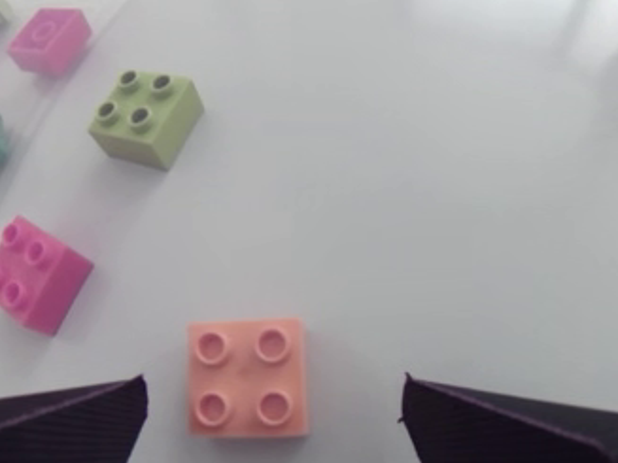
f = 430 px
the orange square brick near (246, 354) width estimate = 1.2 inches
